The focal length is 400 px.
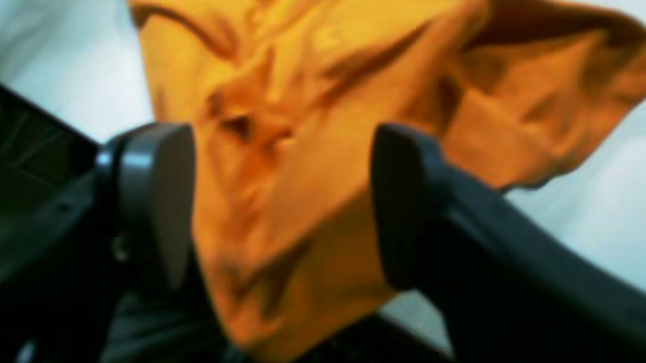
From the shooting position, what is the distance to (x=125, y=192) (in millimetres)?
75

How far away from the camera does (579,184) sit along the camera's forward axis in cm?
22.4

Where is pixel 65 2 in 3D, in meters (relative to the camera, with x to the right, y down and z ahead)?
(-0.192, -0.134, 0.272)

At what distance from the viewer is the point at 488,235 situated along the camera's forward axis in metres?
0.070

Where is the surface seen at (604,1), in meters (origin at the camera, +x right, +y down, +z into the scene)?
(0.162, -0.105, 0.244)

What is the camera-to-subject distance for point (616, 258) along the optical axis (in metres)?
0.214

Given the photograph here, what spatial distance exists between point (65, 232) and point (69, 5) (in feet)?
0.941

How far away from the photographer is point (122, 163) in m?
0.076

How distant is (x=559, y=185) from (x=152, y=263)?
0.215m

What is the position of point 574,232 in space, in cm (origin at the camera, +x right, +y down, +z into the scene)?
(12.8, 2.6, 21.8)

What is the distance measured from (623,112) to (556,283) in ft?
0.674

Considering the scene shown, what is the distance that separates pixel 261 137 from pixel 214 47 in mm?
63

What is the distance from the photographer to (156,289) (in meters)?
0.087

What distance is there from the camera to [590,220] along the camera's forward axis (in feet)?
0.719

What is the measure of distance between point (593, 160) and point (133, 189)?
0.773ft

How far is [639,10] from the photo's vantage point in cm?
24.2

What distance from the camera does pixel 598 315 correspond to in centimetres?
5.4
